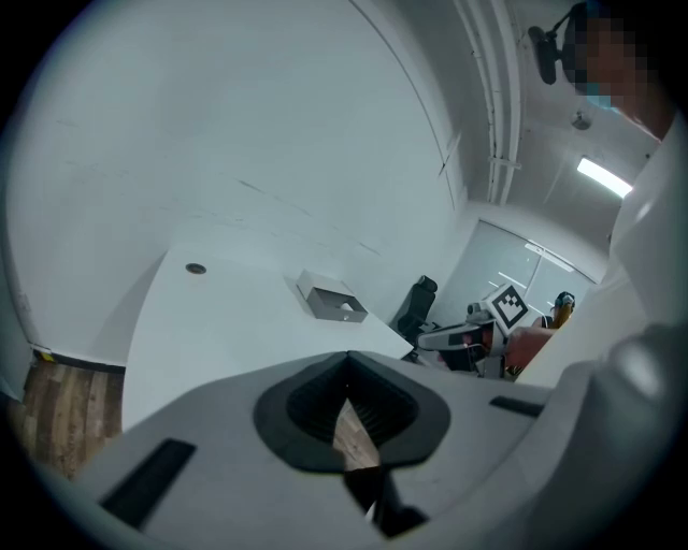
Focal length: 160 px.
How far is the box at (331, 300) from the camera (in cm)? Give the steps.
True size ≈ 28.7 cm
Edges: (299, 290), (367, 312)
Apparent size = √((367 - 299)² + (312 - 290)²) = 71 px
Distance = focal length · true size / apparent size = 160 · 28.7 / 71 = 64.7 cm
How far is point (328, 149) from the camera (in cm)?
54.4
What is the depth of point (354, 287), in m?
1.098
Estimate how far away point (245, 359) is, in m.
0.253
